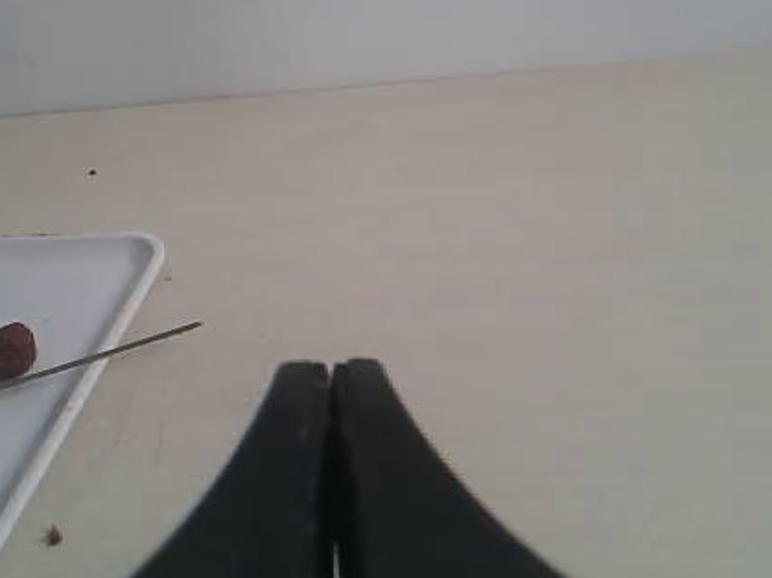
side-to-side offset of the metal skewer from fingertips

Left: 6.7 cm

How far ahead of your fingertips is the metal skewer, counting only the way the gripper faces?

30.8 cm

